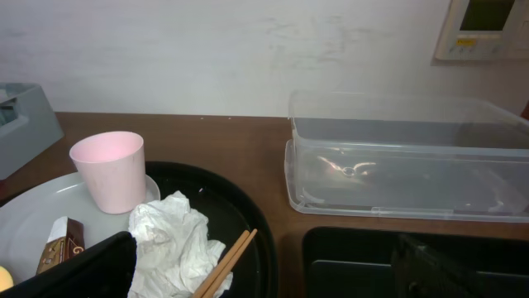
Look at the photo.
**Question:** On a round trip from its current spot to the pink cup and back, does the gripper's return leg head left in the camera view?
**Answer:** no

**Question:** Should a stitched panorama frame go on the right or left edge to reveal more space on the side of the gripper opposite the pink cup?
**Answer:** right

